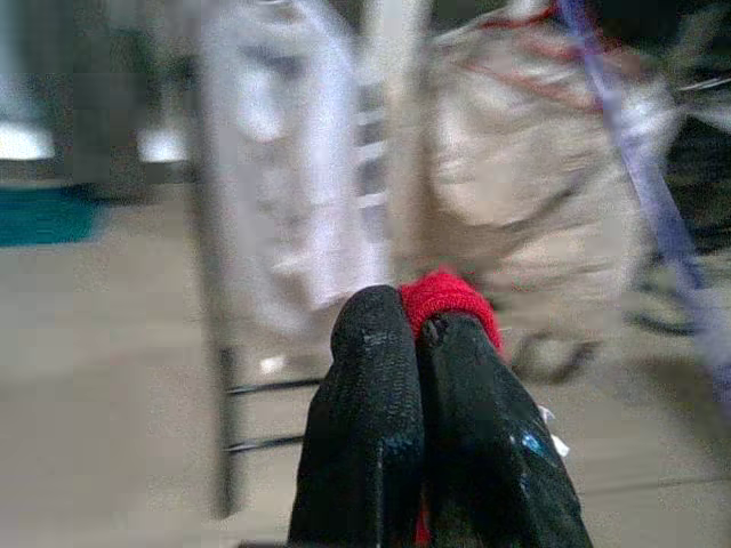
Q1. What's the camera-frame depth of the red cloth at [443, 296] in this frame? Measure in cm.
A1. 7.6 cm

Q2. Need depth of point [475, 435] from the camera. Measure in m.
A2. 0.060 m

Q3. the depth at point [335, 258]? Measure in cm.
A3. 62.9 cm

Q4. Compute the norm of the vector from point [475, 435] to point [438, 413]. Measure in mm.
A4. 7 mm

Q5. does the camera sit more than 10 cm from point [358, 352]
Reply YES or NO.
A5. NO

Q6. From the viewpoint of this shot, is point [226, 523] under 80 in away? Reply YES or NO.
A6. YES

